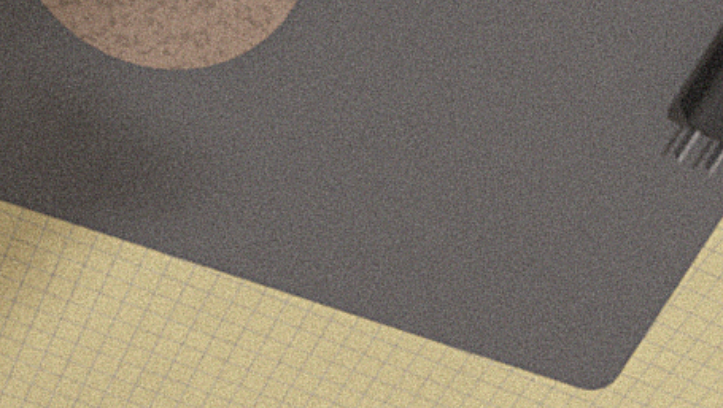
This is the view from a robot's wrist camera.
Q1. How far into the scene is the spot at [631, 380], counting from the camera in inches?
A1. about 20.2 inches

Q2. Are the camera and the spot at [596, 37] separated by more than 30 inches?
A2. no

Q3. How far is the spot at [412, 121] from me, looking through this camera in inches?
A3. about 17.7 inches

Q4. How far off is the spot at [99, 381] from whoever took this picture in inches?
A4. about 20.6 inches

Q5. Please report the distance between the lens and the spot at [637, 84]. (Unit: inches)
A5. about 17.3 inches

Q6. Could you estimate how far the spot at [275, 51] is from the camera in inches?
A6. about 17.2 inches

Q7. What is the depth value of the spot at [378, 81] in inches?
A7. about 17.4 inches

